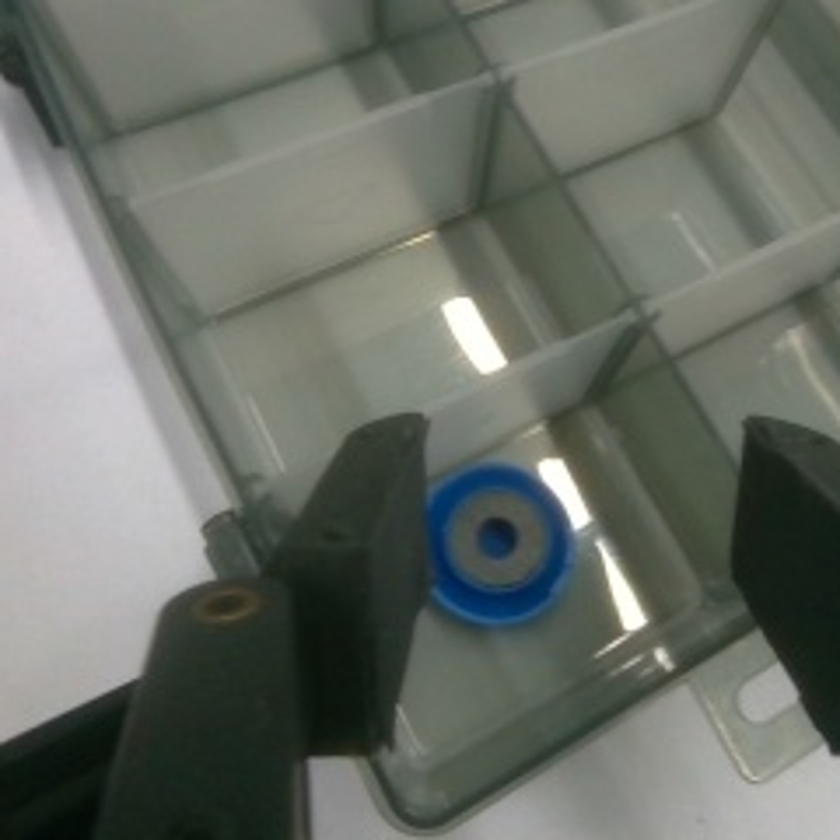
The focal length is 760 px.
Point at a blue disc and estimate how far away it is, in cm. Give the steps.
Position in the image: (502, 533)
Edge pixels: (500, 463), (500, 624)
Size in the image = 624 − 463 = 161 px
True size ≈ 2.9 cm
Depth = focal length × true size / size in the image = 760 × 2.9 / 161 = 13.7 cm
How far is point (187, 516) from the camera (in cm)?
13.9
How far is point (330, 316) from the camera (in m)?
0.153
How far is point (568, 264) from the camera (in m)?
0.134
